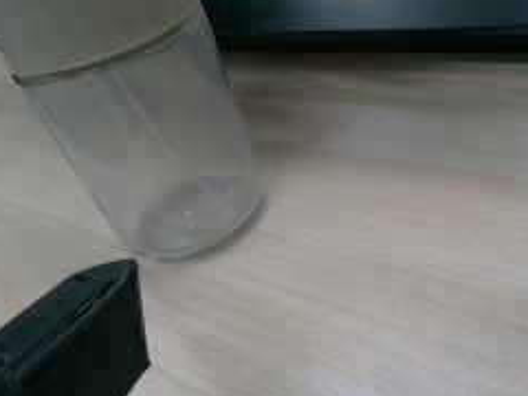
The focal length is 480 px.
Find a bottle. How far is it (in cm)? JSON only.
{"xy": [106, 49], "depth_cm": 12.9}
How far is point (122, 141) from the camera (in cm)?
14.8
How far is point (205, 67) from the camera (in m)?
0.152
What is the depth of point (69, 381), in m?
0.068
